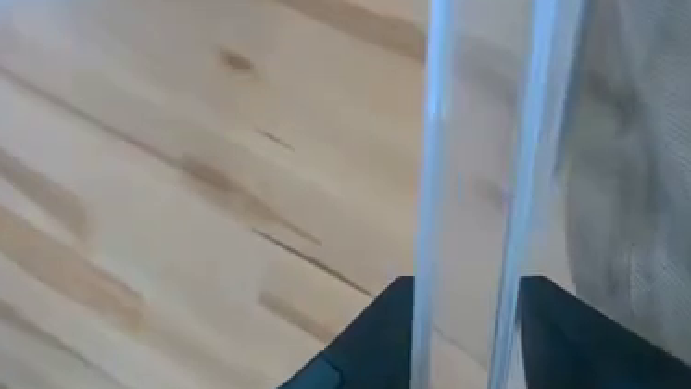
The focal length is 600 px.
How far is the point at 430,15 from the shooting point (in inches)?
9.50

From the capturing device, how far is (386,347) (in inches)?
2.99

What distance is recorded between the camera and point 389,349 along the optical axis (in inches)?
2.99

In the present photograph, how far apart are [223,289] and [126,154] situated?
0.093 metres

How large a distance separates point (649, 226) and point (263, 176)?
185 mm

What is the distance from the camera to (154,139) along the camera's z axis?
0.344m

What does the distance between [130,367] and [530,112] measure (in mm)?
333

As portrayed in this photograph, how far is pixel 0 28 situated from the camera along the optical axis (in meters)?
0.376

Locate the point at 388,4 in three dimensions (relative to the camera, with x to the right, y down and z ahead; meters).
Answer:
(0.018, -0.078, 0.249)

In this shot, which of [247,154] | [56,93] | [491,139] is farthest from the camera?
[56,93]

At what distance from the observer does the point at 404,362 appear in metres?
0.075

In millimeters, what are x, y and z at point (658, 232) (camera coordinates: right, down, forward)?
(120, 14, 217)

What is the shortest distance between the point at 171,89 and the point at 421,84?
141 millimetres

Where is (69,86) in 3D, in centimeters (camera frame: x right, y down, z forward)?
(-15.4, -6.1, 36.4)

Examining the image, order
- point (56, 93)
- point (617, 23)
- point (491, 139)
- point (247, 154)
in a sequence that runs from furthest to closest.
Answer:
point (56, 93) > point (247, 154) > point (491, 139) > point (617, 23)

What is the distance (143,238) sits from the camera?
1.236 ft

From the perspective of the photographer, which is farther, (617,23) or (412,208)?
(412,208)

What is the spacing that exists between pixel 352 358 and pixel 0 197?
43.0 cm

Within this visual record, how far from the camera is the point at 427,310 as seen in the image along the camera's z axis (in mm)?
289

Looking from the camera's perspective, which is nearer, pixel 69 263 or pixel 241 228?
pixel 241 228

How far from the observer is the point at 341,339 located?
8.0cm

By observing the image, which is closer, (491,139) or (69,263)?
(491,139)

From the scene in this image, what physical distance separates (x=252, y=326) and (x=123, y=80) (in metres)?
0.152
